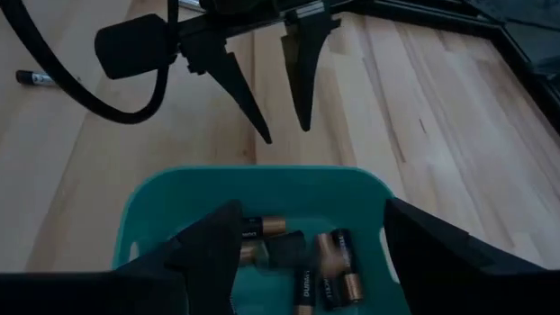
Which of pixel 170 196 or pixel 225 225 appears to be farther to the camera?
pixel 170 196

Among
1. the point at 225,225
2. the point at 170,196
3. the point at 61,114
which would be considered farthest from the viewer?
the point at 61,114

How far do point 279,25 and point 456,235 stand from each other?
34.8 centimetres

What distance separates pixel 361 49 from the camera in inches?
14.83

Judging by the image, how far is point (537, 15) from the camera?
20.73 inches

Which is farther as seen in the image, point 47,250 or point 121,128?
point 121,128

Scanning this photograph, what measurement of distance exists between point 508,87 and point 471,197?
22.7 centimetres

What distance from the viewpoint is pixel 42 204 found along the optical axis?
0.193 metres

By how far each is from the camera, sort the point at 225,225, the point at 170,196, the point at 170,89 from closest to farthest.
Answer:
the point at 225,225, the point at 170,196, the point at 170,89

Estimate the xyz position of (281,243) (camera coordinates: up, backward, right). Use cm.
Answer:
(-5.9, -19.9, 0.1)

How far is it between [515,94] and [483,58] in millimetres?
74

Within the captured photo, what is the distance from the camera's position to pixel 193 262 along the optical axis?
0.063 meters

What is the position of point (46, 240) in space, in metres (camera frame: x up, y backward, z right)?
(-0.052, -0.182, -0.146)

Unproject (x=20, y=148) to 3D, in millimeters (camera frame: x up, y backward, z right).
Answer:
(7, -211, -188)

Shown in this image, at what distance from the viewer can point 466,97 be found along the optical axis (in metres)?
0.369

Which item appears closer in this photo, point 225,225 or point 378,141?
point 225,225

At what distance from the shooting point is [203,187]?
17.6 centimetres

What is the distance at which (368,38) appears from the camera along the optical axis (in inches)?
15.52

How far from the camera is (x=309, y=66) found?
20.1 cm

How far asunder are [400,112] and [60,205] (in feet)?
1.048

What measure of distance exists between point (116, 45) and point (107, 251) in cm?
12.6

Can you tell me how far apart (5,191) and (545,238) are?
17.30 inches

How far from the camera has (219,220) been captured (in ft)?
0.284
